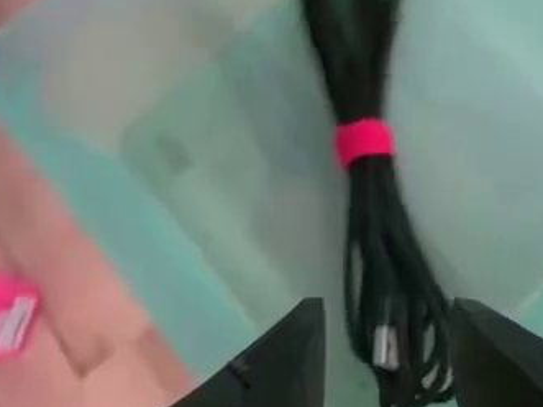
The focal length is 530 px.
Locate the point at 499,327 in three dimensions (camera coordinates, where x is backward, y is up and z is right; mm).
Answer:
(-82, -20, 37)

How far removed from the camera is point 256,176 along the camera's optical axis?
22.3 centimetres

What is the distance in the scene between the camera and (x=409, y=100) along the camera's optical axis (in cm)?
21.6

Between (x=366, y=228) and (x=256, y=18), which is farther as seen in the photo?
(x=256, y=18)

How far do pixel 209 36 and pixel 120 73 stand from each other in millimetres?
42

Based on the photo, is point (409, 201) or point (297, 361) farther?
point (409, 201)

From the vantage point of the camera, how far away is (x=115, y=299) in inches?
8.85

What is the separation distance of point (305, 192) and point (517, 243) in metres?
0.09

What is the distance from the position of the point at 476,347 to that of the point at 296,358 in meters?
0.03

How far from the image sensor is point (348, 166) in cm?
19.5

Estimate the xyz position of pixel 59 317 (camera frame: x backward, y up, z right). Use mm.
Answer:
(-228, -47, -85)

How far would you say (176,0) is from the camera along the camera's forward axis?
0.25 metres

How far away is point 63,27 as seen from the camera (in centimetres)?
26.2

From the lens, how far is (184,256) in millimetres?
222

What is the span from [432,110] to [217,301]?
0.12m

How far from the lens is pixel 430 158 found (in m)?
0.21

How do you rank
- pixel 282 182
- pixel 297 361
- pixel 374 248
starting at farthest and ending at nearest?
pixel 282 182 → pixel 374 248 → pixel 297 361
